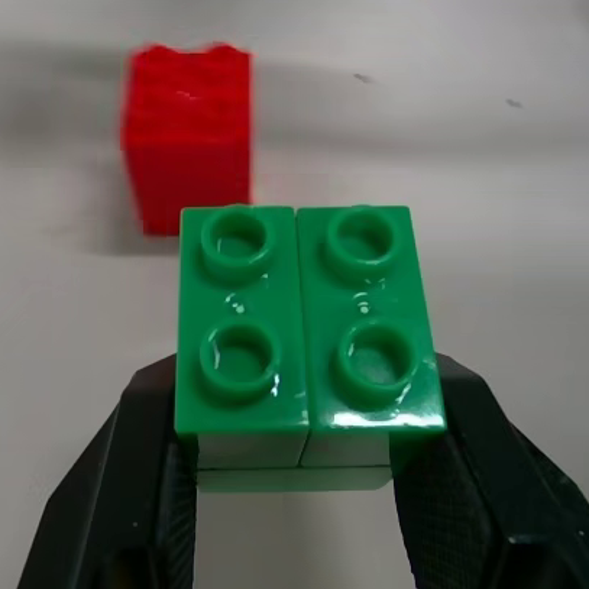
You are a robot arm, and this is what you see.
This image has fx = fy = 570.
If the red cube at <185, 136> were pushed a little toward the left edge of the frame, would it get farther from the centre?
yes
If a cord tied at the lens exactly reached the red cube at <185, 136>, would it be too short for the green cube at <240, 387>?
no
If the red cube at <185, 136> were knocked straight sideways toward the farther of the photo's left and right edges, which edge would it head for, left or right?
right
